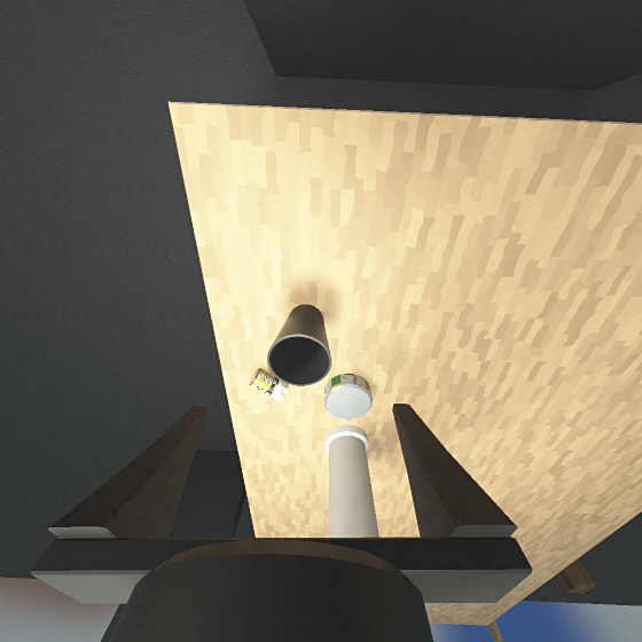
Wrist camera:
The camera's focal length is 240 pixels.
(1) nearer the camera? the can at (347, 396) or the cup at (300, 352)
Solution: cup
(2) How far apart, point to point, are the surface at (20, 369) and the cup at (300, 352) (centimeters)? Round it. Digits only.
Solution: 210
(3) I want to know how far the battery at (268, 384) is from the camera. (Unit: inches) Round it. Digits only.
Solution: 16
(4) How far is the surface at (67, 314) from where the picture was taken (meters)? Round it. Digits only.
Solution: 1.25
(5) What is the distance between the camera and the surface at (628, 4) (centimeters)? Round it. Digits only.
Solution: 45
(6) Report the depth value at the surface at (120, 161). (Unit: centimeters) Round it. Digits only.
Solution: 93
